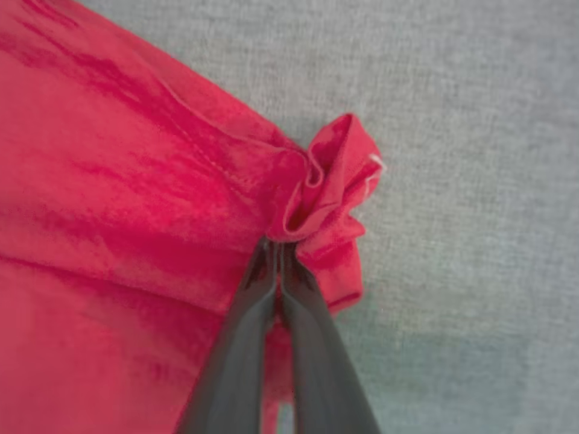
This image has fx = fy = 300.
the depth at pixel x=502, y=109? 9.2 cm
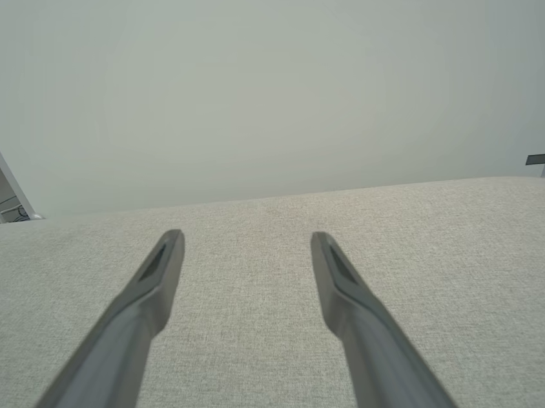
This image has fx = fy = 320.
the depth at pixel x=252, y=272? 31.0 cm
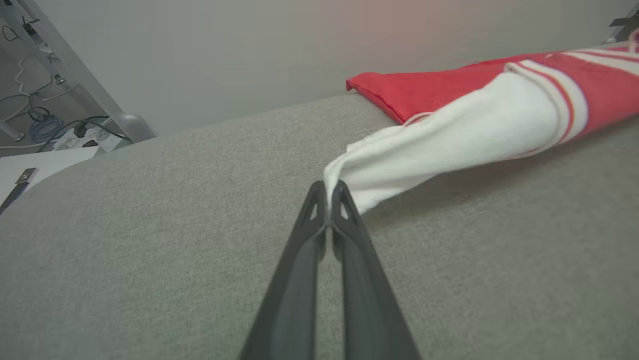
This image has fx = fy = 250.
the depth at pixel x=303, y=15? 39.2 cm
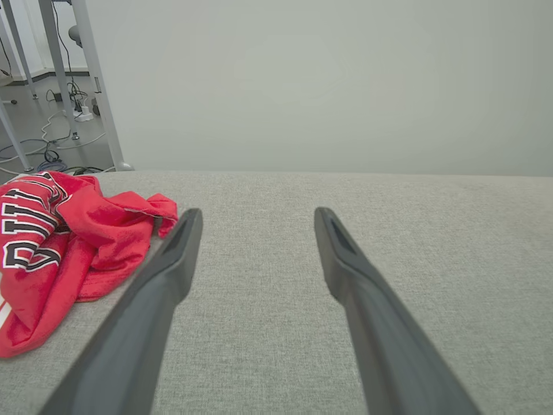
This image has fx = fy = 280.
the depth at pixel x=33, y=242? 21.4 cm
